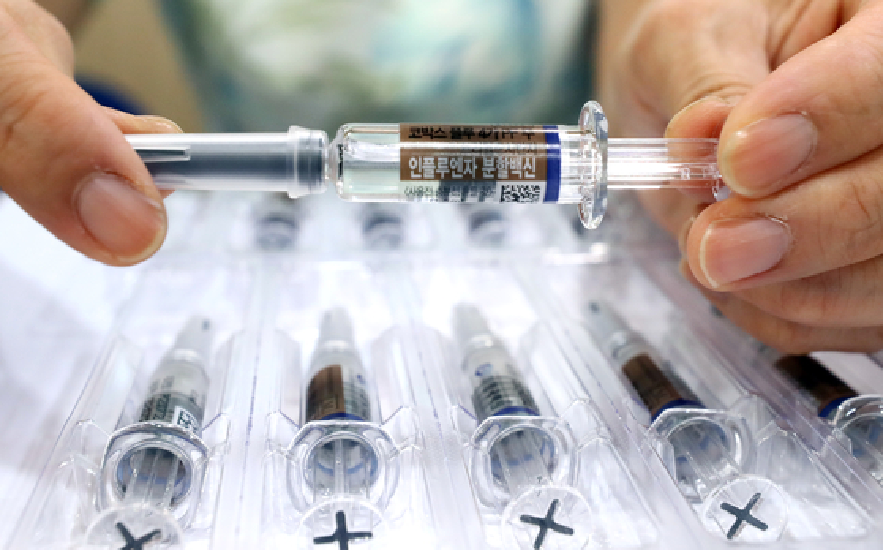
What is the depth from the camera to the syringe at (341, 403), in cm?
19.9
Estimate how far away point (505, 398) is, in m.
0.204
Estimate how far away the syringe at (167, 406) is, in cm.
19.3
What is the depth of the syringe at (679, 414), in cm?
20.1
